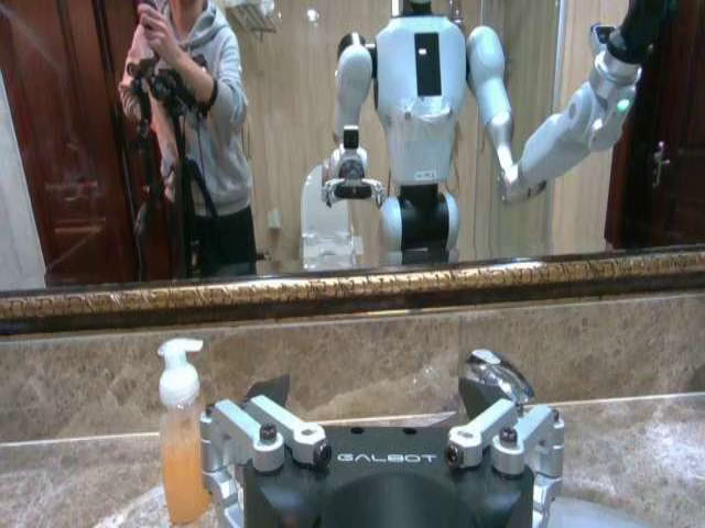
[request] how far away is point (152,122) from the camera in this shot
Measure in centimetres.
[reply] 134.8 centimetres
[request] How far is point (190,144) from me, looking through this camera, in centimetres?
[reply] 134.9 centimetres
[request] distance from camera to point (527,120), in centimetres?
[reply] 198.3 centimetres
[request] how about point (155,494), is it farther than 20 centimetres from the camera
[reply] Yes
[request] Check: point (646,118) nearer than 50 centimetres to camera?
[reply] No
